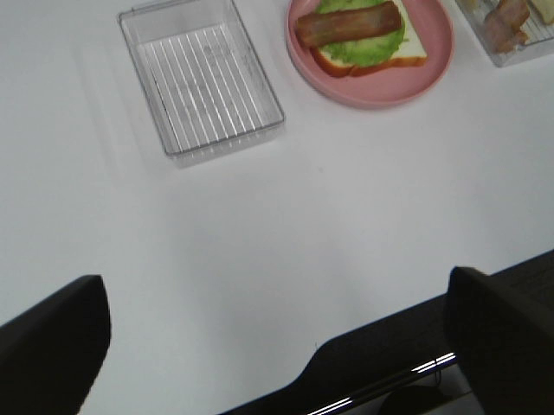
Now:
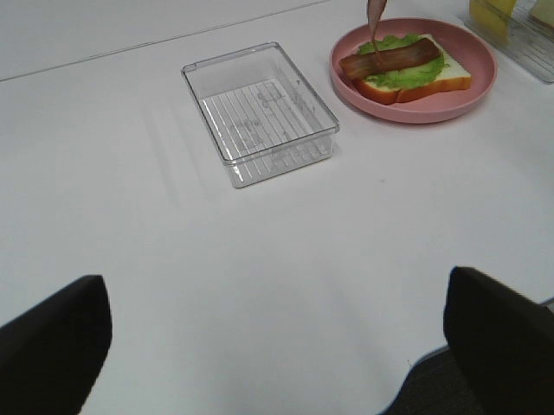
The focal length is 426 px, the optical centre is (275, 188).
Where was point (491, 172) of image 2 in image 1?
[420, 170]
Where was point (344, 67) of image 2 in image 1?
[300, 28]
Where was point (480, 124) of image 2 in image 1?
[424, 111]
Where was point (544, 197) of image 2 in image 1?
[459, 202]
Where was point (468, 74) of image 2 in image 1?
[424, 54]
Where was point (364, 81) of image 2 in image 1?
[319, 50]
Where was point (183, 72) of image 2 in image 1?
[120, 19]
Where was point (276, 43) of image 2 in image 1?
out of view
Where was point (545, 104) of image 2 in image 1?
[489, 92]
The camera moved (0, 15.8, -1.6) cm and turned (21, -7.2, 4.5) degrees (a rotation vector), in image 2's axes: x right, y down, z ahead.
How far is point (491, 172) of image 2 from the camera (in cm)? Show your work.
Same point in image 1: (420, 170)
Lens distortion: small
Corrected for the turn = (420, 170) rotated by (-21, 7.2, -4.5) degrees = (497, 319)
Parallax in y = 319 - 172 = 147 px
Pixels from centre = 319 - 188 = 131 px
Depth = (focal length * move down - pixels from centre * move ahead) / parallax = (426 * 15.8 - 131 * (-1.6)) / 147 = (6730.8 - (-209.6)) / 147 = 6940.4 / 147 = 47.2 cm
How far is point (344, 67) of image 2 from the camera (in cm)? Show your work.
Same point in image 1: (300, 28)
Lens distortion: small
Corrected for the turn = (300, 28) rotated by (-21, 7.2, -4.5) degrees = (345, 187)
Parallax in y = 187 - 67 = 120 px
Pixels from centre = 187 - 188 = -1 px
Depth = (focal length * move down - pixels from centre * move ahead) / parallax = (426 * 15.8 - (-1) * (-1.6)) / 120 = (6730.8 - 1.6) / 120 = 6729.2 / 120 = 56.1 cm
